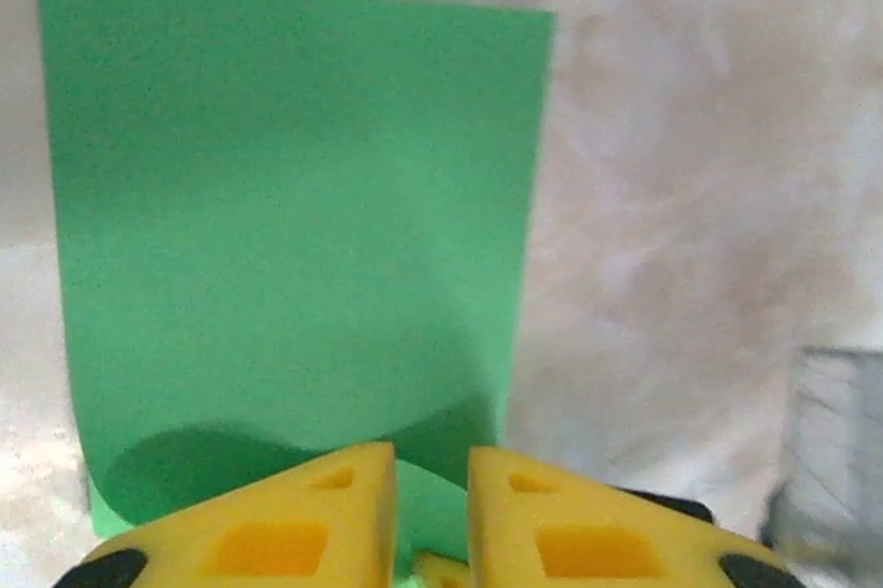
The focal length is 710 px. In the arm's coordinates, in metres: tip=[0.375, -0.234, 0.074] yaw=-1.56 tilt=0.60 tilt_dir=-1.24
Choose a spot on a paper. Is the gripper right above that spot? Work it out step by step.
Paper: pixel (295, 234)
Where the gripper would land: (270, 322)
Gap right in the image ≈ 0.006 m
Gap up in the image ≈ 0.018 m
Image right, in the arm's axes = (cos(yaw), sin(yaw)) = (cos(-1.56), sin(-1.56)) = (0.011, -1.000)
Image up, in the arm's axes = (-sin(yaw), cos(yaw)) = (1.000, 0.011)
Move = gap right × image right + gap up × image up = 0.006 × (0.011, -1.000) + 0.018 × (1.000, 0.011) = (0.018, -0.006) m
New position = tip + move = (0.375, -0.234) + (0.018, -0.006) = (0.393, -0.240) m
Length of the move = √(0.018² + (-0.006)²) = 0.019 m
Lined up (within 0.02 m)? 0.019 < 0.02, so yes
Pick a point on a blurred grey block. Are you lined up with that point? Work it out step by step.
Blurred grey block: pixel (880, 468)
Where the gripper would land: (270, 322)
Gap right in the image ≈ 0.054 m
Gap up in the image ≈ -0.001 m
Image right, in the arm's axes = (cos(yaw), sin(yaw)) = (cos(-1.56), sin(-1.56)) = (0.011, -1.000)
Image up, in the arm's axes = (-sin(yaw), cos(yaw)) = (1.000, 0.011)
Move = gap right × image right + gap up × image up = 0.054 × (0.011, -1.000) + (-0.001) × (1.000, 0.011) = (0.000, -0.054) m
New position = tip + move = (0.375, -0.234) + (0.000, -0.054) = (0.375, -0.288) m
Length of the move = √(0.000² + (-0.054)²) = 0.054 m
Lined up (within 0.02 m)? 0.054 ≥ 0.02, so no
